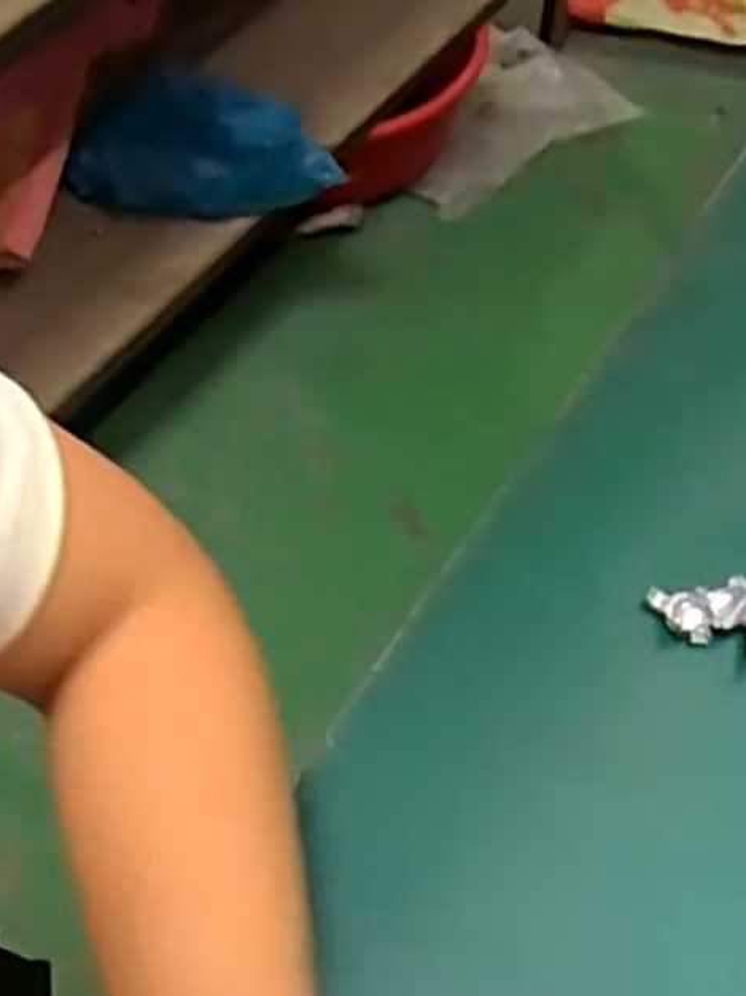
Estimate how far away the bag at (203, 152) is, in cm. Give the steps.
Opposite edges: (71, 143), (346, 177)
Actual span: about 29.8 cm
Span in the image = sqrt((346 - 71)^2 + (177 - 143)^2) = 277 px
Focal length: about 1190 px
Distance from the camera = focal length * actual span / span in the image = 1190 * 29.8 / 277 = 128.0 cm
